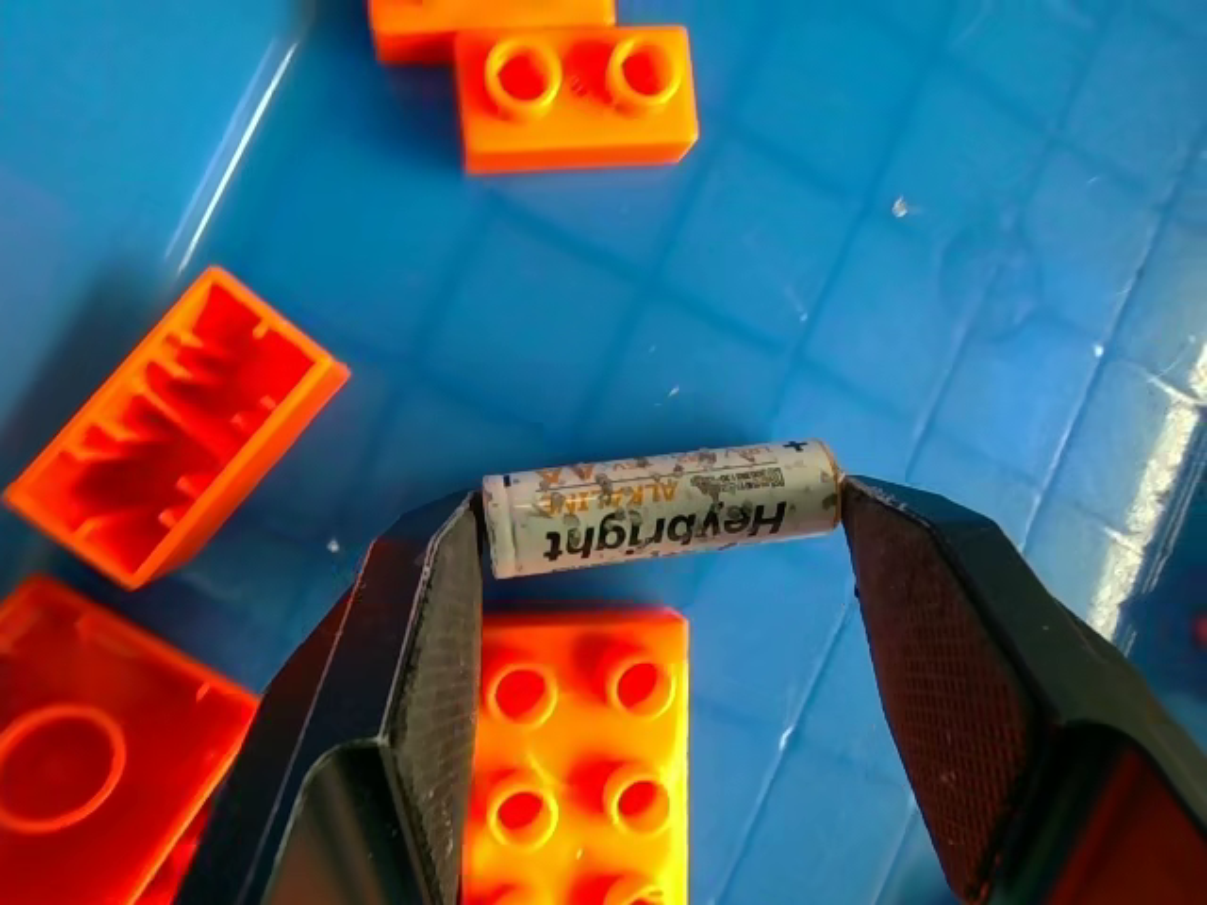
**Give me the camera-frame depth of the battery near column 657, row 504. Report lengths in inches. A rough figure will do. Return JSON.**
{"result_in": 4}

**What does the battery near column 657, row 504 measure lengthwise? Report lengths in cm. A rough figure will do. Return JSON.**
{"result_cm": 5}

